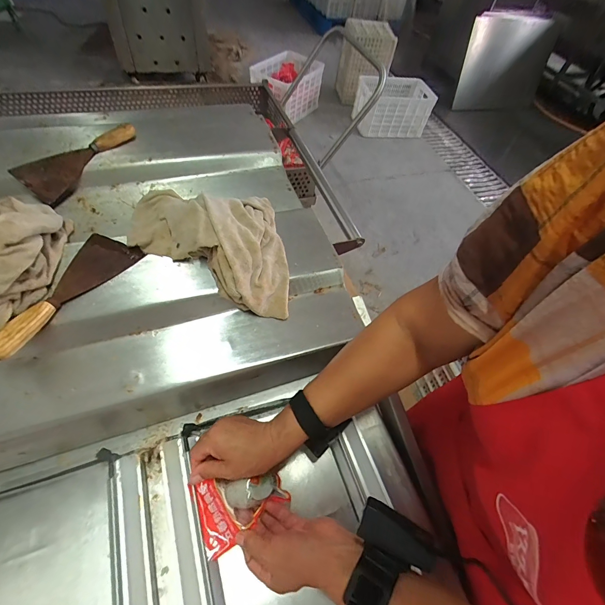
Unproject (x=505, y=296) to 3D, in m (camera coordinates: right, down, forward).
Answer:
(0.152, -0.004, 0.242)

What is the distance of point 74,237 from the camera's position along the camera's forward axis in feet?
1.699

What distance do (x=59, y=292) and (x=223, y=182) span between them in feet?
1.156

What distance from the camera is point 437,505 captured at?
456mm

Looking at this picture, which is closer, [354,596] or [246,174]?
[354,596]

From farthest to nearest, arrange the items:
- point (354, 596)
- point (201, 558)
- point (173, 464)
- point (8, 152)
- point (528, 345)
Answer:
point (8, 152) > point (173, 464) > point (201, 558) > point (354, 596) > point (528, 345)

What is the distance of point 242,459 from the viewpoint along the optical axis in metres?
0.376

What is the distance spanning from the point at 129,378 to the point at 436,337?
0.366 meters

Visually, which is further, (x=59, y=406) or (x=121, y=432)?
(x=121, y=432)

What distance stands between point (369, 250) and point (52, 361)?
5.172 feet

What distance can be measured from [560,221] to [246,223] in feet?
1.220

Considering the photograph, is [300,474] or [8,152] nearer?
[300,474]

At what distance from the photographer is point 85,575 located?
14.39 inches

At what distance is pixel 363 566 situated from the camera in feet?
0.955

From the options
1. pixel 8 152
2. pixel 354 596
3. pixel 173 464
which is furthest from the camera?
pixel 8 152

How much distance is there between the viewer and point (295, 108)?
242.5 cm

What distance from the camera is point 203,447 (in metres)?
0.382

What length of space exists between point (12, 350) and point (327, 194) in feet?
1.727

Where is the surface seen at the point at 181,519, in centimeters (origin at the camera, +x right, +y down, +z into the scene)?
(-14.8, 26.7, 38.7)

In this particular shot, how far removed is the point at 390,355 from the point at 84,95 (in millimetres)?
1626

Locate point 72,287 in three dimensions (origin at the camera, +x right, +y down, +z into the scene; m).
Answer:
(-0.303, -0.019, 0.419)

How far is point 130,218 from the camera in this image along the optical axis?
21.36 inches

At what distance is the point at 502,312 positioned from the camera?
252mm
